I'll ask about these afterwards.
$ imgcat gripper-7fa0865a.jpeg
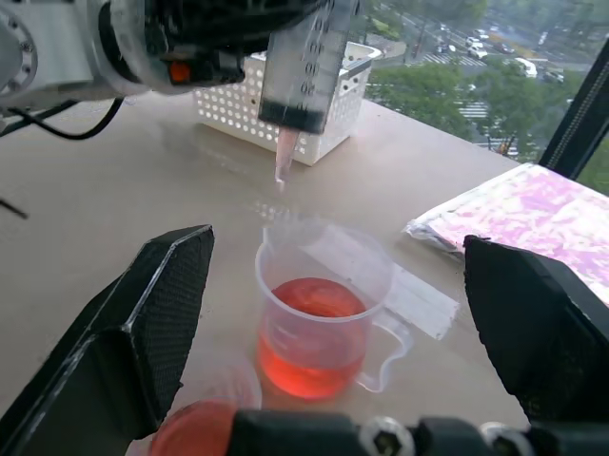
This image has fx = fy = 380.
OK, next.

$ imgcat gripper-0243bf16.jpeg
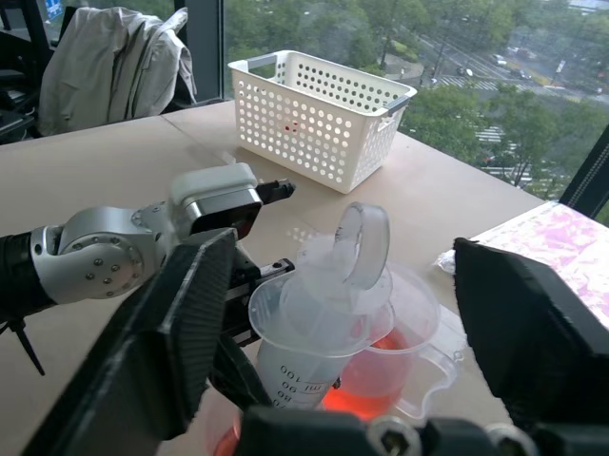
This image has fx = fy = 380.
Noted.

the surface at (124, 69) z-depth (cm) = 106
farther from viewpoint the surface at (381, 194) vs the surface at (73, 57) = surface at (73, 57)
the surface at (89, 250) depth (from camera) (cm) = 23
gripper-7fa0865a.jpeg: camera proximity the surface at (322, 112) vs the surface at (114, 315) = surface at (114, 315)
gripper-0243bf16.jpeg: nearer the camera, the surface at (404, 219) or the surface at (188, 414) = surface at (188, 414)
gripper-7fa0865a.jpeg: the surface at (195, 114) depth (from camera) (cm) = 60
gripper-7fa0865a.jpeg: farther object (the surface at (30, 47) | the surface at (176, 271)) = surface at (30, 47)
